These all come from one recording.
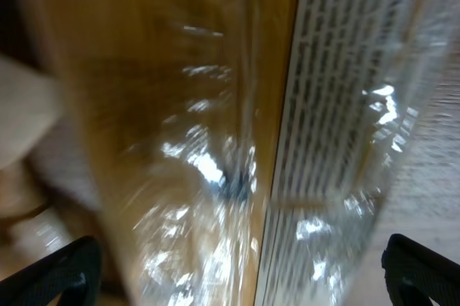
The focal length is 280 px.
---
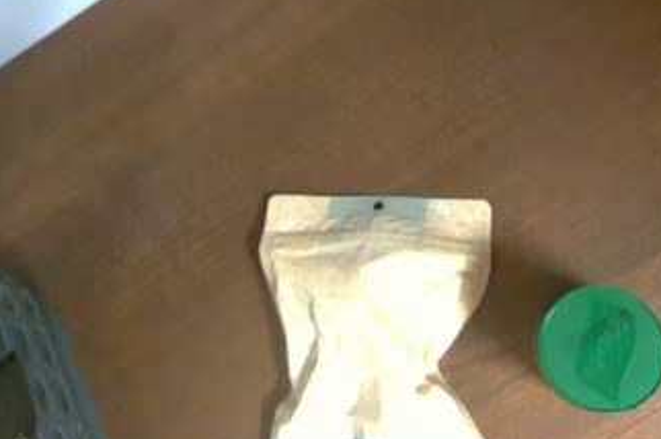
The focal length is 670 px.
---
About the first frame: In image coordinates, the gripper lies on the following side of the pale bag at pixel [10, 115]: right.
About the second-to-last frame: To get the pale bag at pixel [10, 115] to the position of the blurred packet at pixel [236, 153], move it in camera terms 7.1 cm to the right, 1.2 cm down and 1.0 cm forward.
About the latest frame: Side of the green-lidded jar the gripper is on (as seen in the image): left
